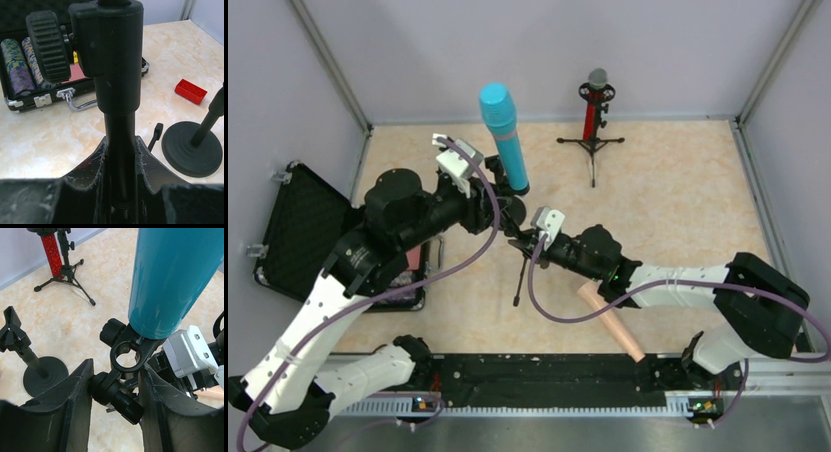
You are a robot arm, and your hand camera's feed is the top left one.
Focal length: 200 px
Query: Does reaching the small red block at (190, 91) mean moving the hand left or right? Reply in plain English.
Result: Right, that's it.
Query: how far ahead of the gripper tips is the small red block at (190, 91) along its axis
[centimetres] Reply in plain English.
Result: Around 24.3 centimeters forward.
